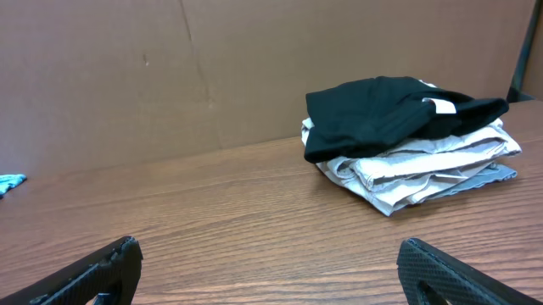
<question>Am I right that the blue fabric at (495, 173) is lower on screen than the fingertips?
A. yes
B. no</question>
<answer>B. no</answer>
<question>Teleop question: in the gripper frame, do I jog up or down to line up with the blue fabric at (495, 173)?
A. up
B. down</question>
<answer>B. down</answer>
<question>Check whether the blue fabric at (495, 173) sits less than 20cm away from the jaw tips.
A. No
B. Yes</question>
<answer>A. No</answer>
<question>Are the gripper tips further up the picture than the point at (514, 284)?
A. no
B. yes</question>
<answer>B. yes</answer>
